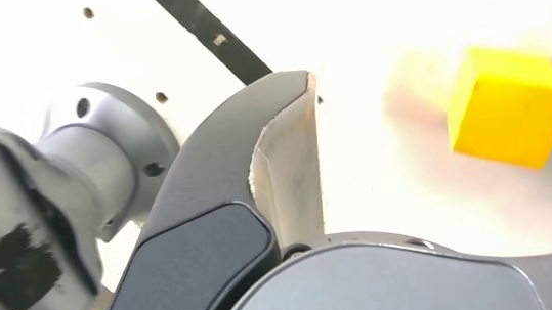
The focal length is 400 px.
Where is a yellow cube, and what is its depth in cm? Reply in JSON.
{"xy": [512, 100], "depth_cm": 16.6}
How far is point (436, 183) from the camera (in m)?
0.24
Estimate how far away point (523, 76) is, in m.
0.17
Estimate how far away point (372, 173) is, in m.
0.25
